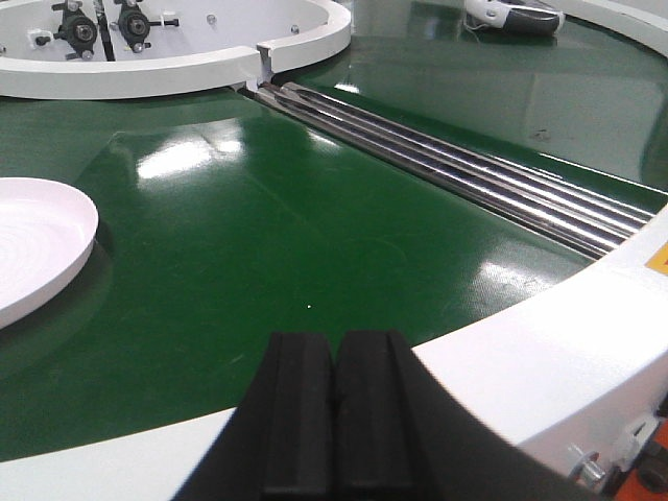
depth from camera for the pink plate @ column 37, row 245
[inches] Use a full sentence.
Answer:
Seen from the camera, the pink plate @ column 37, row 245 lies at a depth of 14.3 in.
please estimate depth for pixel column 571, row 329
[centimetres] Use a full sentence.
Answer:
From the viewpoint of this photo, pixel column 571, row 329 is 26.2 cm away.
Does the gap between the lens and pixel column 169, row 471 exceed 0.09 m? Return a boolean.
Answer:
True
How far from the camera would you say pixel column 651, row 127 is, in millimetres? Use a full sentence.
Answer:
The estimated depth of pixel column 651, row 127 from the camera is 583 mm.
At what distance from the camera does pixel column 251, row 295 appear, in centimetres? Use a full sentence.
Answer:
The depth of pixel column 251, row 295 is 33.7 cm.
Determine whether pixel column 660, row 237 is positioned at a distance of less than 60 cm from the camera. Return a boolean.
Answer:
True
